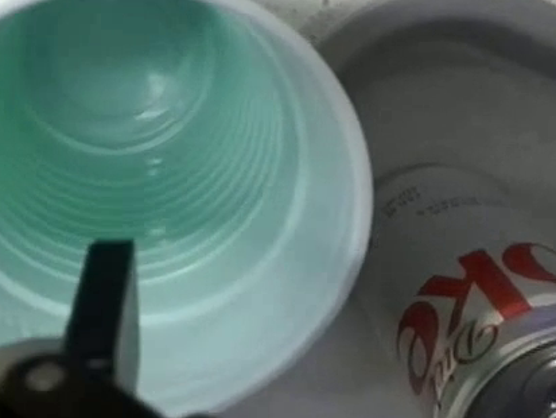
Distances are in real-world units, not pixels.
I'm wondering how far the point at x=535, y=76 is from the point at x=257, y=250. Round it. Best guess: 13 cm.
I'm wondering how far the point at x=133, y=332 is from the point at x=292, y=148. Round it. Best guess: 8 cm.
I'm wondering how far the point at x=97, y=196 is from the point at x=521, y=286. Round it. Best guess: 11 cm.
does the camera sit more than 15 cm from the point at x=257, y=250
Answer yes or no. Yes
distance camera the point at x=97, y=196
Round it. Around 27 cm.
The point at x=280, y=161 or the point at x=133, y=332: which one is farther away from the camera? The point at x=280, y=161 is the more distant one.
